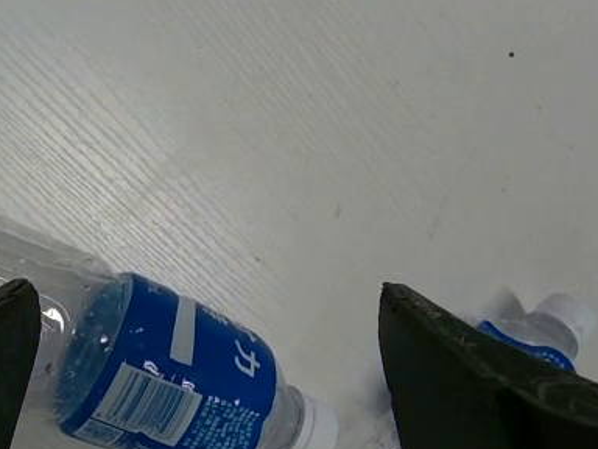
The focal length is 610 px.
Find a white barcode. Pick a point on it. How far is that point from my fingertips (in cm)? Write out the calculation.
Where the fingertips would meet: at (206, 296), depth ≈ 14.9 cm
White barcode: at (144, 404), depth ≈ 21.1 cm
Forward = object depth − fingertip depth = 21.1 − 14.9 = 6.2 cm
Right of the fingertips ≈ -2.4 cm
Down from the fingertips ≈ 4.4 cm
Total distance = √(forward² + right² + down²) = √(6.2² + (-2.4)² + 4.4²) = 8.0 cm
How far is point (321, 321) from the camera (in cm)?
31.1
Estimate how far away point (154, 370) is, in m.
0.211
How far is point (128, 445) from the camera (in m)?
0.220
